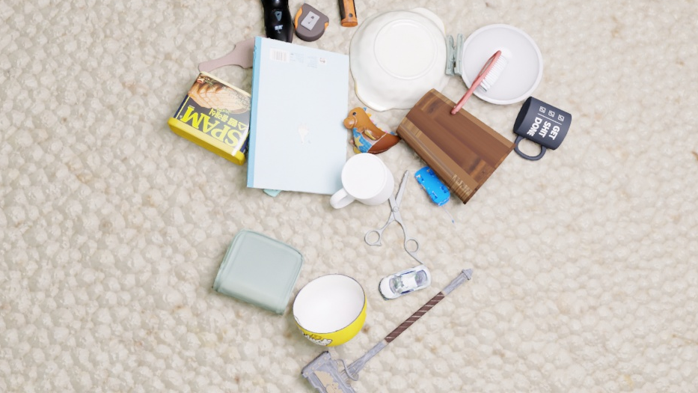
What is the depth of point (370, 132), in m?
1.155
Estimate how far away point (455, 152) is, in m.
1.091
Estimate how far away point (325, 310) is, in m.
1.057
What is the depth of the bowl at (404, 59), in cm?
121.1
